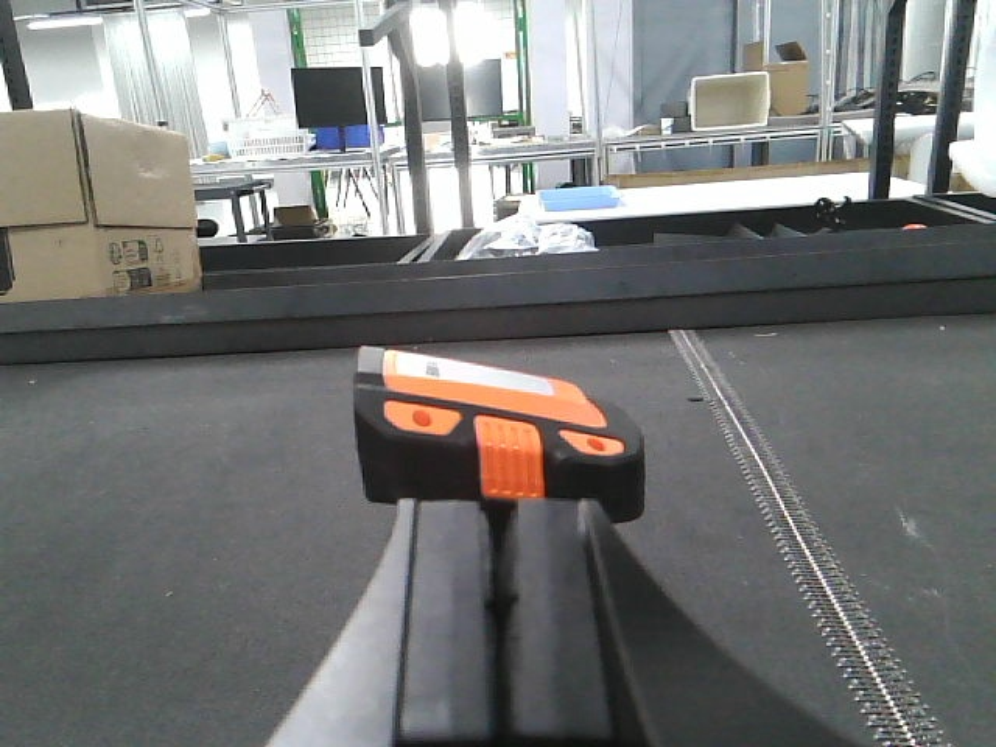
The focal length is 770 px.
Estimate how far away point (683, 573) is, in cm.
44.3
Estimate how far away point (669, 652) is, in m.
0.079
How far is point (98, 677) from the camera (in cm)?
40.0
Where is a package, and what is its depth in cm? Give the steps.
Position in the image: (98, 217)
Opposite edges: (100, 119), (100, 294)
Size in pixels = 294 - 119 = 175 px
Real size: about 21.2 cm
Distance = focal length * real size / size in pixels = 770 * 21.2 / 175 = 93.3 cm
